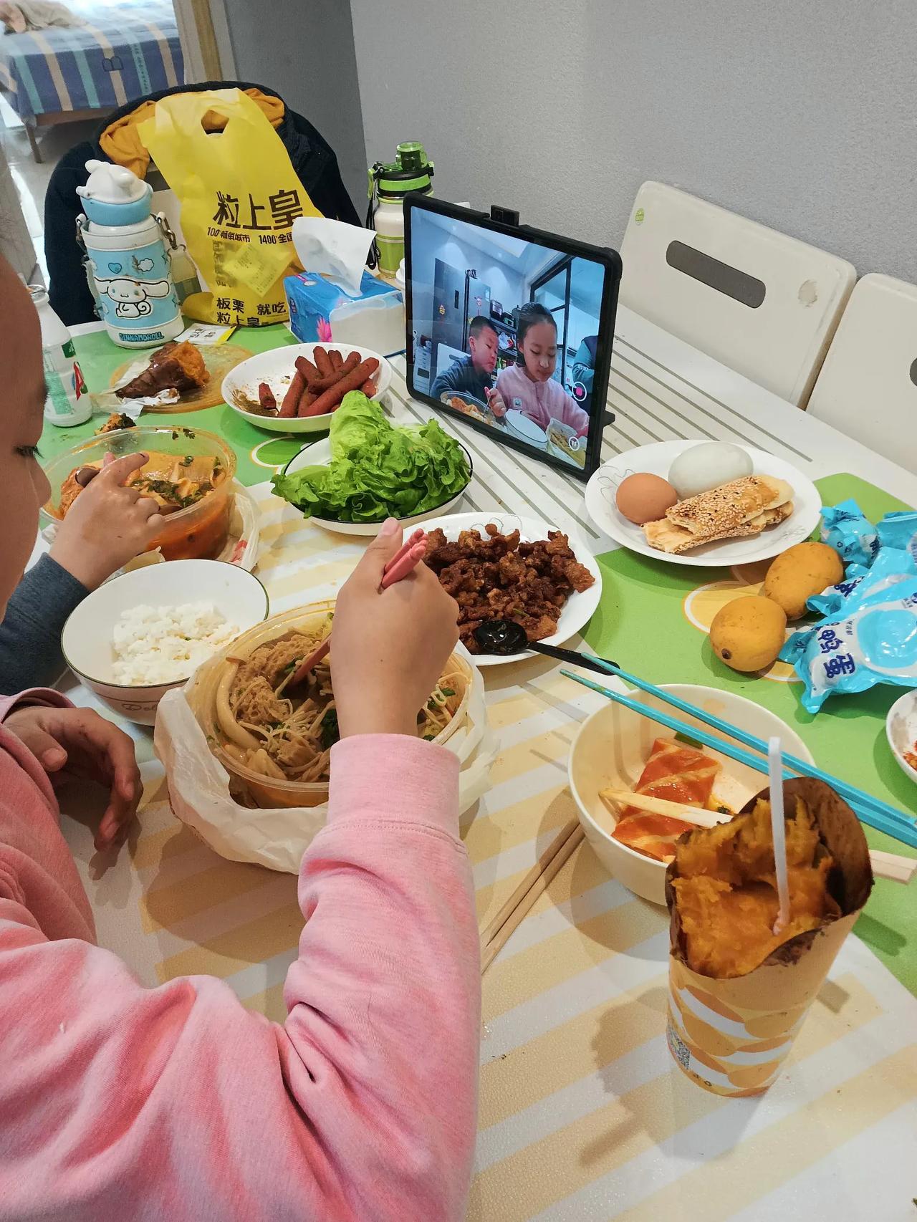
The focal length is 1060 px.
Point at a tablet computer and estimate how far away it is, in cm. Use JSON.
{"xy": [510, 330], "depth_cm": 83.6}
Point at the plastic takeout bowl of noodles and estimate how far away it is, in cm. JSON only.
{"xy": [296, 718], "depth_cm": 58.6}
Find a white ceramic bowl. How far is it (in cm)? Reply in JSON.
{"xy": [629, 754], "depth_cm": 58.7}
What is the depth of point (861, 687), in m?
0.616
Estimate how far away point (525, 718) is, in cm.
64.7
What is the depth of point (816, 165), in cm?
95.4
